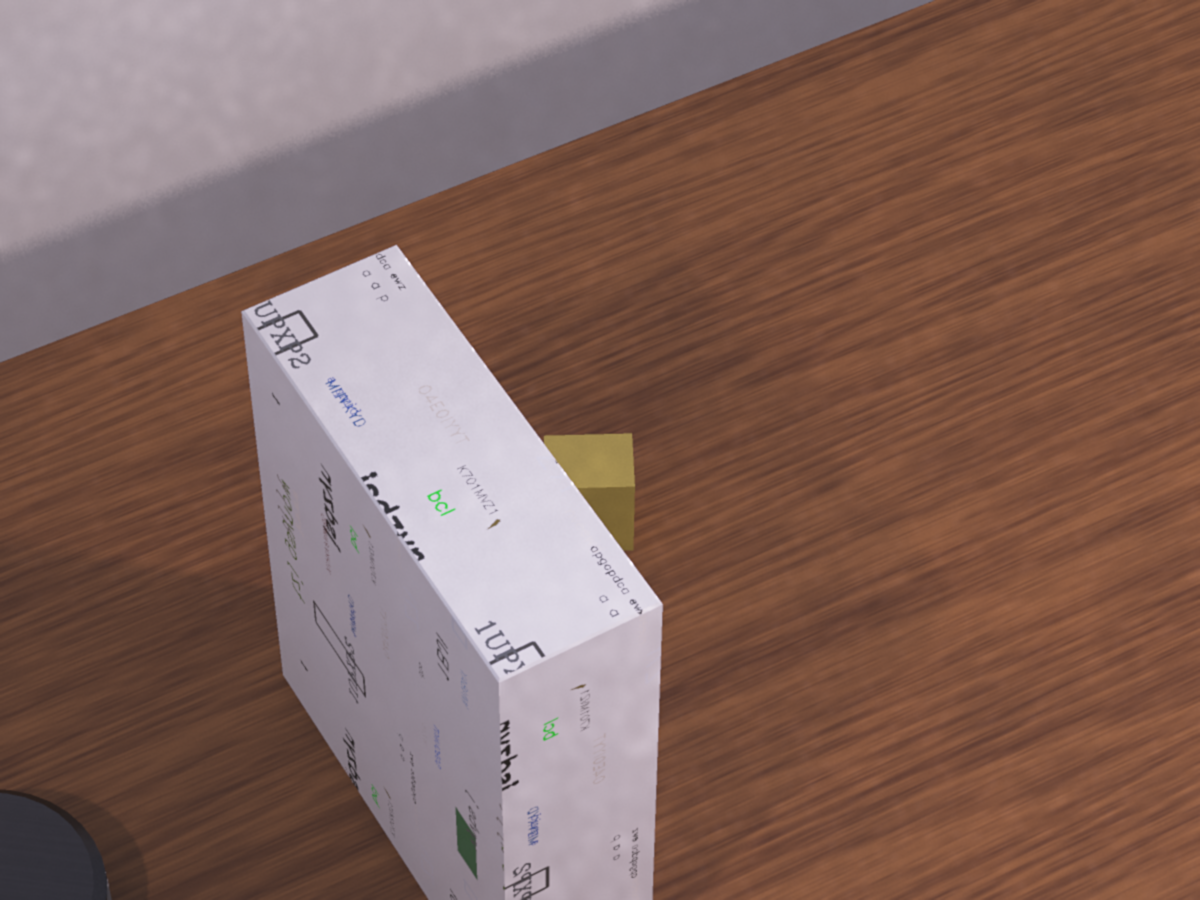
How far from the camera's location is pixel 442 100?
5.325ft

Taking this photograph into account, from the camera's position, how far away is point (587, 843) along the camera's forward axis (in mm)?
1102

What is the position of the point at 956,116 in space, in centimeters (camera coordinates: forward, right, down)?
(142.4, 14.6, -13.7)

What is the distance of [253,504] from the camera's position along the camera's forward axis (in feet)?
4.256

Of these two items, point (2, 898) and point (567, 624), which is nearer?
point (567, 624)

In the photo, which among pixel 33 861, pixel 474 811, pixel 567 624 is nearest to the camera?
pixel 567 624

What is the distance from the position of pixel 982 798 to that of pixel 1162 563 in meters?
0.126

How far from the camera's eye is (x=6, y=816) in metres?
1.170

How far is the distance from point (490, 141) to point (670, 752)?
507 mm

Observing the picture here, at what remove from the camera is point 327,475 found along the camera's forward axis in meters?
1.080

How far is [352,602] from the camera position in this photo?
1117 mm

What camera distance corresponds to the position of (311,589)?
1.159 metres

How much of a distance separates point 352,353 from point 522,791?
14.6 cm

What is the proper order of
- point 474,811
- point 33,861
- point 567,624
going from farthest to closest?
point 33,861, point 474,811, point 567,624

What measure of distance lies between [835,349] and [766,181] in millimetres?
92

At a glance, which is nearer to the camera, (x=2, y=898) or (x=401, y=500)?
(x=401, y=500)

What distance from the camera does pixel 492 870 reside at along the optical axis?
109.8 cm

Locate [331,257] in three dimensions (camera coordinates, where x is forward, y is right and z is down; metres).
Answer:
(1.374, -0.106, -0.076)

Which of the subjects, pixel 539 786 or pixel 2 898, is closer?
pixel 539 786

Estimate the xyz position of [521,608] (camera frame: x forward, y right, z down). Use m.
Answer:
(1.020, -0.023, 0.047)

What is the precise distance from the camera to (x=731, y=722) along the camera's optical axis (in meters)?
1.238

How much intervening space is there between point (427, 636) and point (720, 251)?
365 mm

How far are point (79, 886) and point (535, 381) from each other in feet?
0.952
